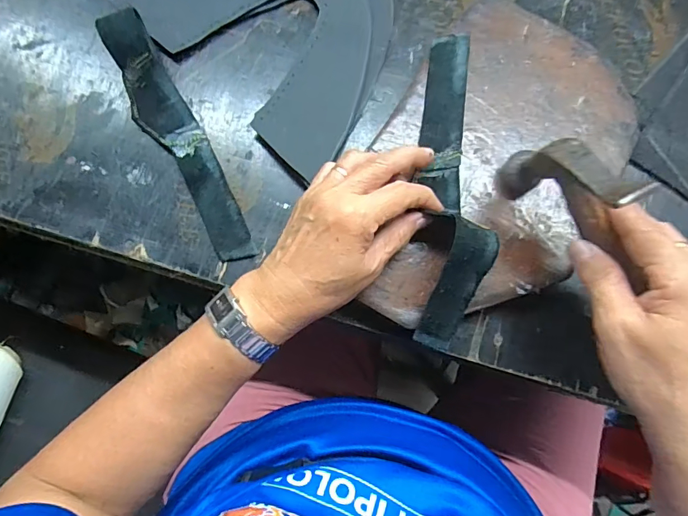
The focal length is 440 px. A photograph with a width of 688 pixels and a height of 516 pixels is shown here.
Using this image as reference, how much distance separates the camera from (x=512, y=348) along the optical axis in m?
0.34

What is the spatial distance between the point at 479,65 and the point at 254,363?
286 mm

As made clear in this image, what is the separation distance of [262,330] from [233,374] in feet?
0.12

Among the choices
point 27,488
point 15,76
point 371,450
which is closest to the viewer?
point 27,488

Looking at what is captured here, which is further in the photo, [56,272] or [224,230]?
[56,272]

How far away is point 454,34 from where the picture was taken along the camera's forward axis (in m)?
0.37

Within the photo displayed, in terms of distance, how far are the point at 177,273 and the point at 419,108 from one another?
0.755 ft

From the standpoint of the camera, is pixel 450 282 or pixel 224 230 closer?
pixel 450 282

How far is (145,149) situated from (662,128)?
41.4cm

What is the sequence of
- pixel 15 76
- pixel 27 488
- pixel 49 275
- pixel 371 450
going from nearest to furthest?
pixel 27 488 < pixel 371 450 < pixel 15 76 < pixel 49 275

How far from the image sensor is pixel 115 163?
35.4 cm

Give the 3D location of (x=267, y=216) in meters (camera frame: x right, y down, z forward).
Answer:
(-0.062, -0.033, 0.351)

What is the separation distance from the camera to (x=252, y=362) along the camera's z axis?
11.68 inches

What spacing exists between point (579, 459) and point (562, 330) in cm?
22.8

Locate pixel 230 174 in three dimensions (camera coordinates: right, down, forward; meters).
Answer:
(-0.093, -0.068, 0.355)

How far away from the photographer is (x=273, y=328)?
0.29 m

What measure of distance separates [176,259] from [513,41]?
32.0cm

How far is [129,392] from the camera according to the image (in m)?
0.29

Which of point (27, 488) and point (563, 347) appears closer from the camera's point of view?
point (27, 488)

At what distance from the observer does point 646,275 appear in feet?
0.83

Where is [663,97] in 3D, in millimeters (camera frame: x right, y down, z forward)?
(255, -128, 370)

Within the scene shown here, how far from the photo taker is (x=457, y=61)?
14.07 inches

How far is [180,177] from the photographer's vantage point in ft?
1.16
